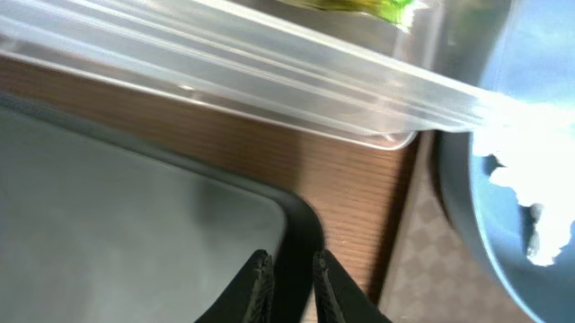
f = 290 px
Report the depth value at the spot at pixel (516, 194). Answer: 187 millimeters
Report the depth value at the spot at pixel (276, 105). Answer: 157 millimeters
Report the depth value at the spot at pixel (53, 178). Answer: 138 millimeters
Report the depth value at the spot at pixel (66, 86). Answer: 138 millimeters
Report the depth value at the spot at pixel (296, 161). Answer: 163 millimeters
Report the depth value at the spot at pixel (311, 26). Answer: 160 millimeters
